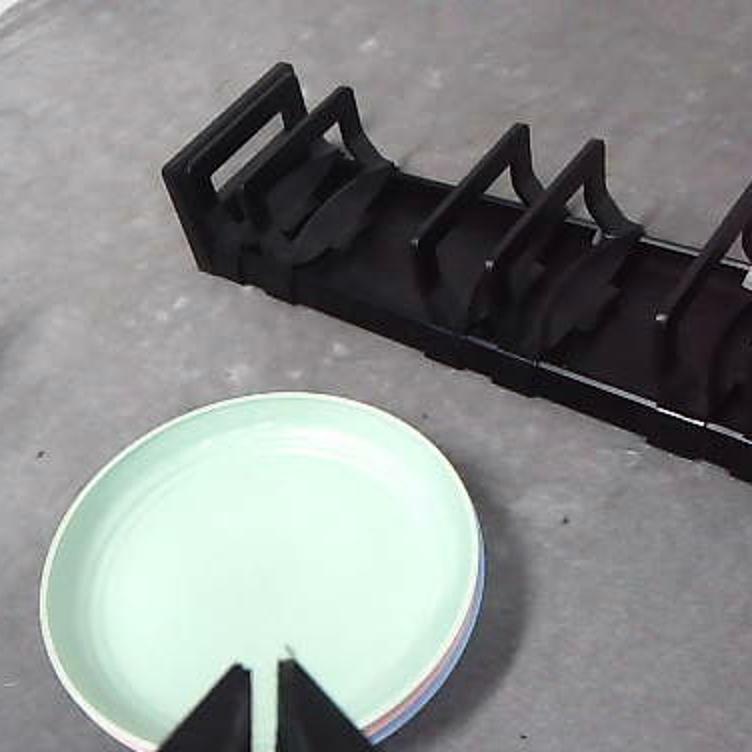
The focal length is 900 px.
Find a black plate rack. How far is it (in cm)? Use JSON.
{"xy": [433, 279], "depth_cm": 49.3}
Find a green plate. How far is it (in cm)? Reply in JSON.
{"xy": [273, 529], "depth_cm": 45.4}
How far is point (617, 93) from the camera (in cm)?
60.1
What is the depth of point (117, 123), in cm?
74.3
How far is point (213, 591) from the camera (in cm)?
44.1
